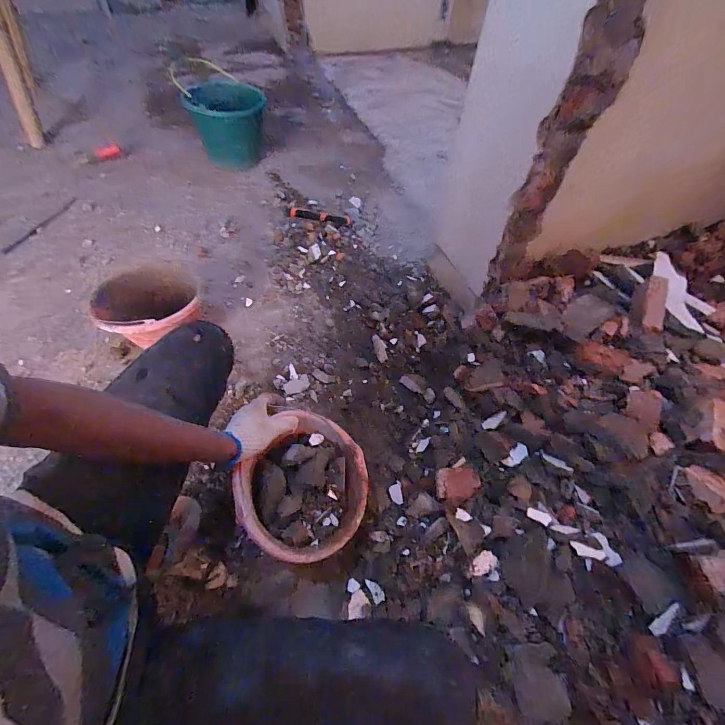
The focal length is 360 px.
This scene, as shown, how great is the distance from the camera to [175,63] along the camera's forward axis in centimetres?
136.4

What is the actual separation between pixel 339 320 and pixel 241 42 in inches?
62.94

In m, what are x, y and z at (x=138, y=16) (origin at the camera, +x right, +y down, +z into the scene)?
(-0.894, -1.379, 1.426)

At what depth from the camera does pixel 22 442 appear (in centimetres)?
40.1

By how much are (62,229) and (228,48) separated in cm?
133.0

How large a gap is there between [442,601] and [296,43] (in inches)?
80.70

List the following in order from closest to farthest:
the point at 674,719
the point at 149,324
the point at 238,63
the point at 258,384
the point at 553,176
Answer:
the point at 674,719 → the point at 553,176 → the point at 149,324 → the point at 258,384 → the point at 238,63

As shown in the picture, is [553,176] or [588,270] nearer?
[553,176]

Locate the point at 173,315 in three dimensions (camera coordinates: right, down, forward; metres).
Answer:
(-0.424, -0.105, 0.806)

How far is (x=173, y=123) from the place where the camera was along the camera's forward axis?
1.37 meters

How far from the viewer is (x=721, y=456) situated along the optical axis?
601 millimetres

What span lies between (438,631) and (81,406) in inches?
25.93

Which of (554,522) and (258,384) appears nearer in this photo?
(554,522)

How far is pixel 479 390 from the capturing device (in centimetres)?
79.7

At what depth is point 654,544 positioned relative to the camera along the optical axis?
0.58 meters

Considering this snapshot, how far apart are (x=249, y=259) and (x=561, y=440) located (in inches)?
38.40

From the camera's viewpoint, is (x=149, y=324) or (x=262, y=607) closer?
(x=262, y=607)

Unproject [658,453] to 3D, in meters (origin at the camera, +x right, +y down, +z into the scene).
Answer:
(0.520, 0.160, 0.629)

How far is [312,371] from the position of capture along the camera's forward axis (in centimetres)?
94.6

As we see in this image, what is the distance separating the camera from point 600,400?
2.405 feet

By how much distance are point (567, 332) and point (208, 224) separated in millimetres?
1089

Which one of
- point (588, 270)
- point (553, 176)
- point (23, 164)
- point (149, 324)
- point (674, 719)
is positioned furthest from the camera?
point (23, 164)

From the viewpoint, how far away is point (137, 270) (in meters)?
1.06
